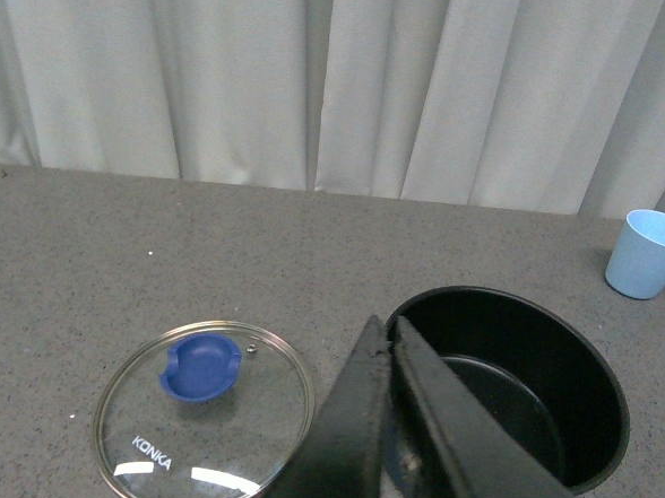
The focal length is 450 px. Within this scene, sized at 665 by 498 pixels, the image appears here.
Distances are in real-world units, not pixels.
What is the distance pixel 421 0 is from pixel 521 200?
30.6 cm

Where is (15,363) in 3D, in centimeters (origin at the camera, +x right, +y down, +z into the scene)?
(-26.9, 9.7, 38.4)

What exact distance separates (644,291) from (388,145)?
35.4 cm

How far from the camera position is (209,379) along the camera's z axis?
330mm

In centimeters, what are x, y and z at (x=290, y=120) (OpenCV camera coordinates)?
(-5.5, -16.7, 58.5)

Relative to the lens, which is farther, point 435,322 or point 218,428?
point 435,322

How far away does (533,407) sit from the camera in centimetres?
37.5

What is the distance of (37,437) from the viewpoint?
1.096 feet

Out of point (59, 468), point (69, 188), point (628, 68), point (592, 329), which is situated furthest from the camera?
point (69, 188)

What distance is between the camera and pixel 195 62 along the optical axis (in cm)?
55.9

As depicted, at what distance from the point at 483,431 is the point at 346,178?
1.906ft

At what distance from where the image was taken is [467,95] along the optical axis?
1.782 ft

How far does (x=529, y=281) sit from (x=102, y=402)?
0.45 metres

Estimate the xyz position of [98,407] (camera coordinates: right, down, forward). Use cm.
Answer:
(-17.7, 12.0, 34.2)

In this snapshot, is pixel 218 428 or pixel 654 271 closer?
pixel 218 428

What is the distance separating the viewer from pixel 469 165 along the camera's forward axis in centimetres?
61.0

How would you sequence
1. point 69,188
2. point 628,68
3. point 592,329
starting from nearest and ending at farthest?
point 592,329, point 628,68, point 69,188

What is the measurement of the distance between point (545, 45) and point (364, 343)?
1.835 feet

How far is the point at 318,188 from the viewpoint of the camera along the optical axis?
0.65 meters

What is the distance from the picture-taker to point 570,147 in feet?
1.94

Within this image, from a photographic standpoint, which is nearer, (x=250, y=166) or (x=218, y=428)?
(x=218, y=428)

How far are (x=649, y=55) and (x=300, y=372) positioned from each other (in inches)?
22.31

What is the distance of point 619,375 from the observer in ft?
1.38
